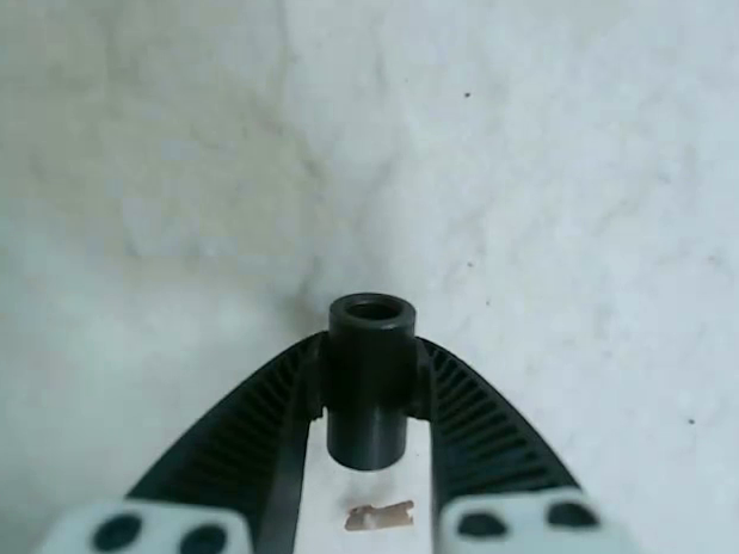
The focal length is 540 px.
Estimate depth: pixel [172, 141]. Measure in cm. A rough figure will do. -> 13 cm.
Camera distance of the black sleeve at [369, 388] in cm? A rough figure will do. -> 12 cm.
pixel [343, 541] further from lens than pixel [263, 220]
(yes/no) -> Yes.
